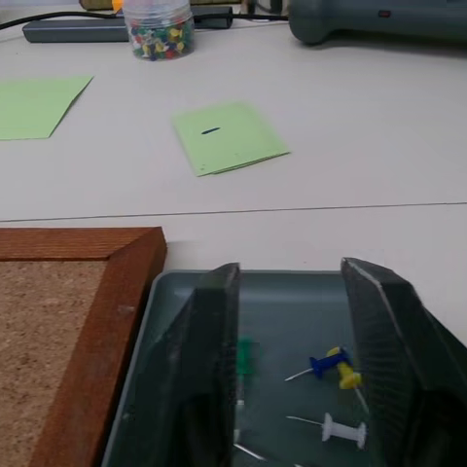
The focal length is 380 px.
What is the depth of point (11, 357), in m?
0.132
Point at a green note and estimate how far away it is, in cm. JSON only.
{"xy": [226, 136], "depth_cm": 26.2}
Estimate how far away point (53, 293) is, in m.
0.150
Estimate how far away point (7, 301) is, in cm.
14.8
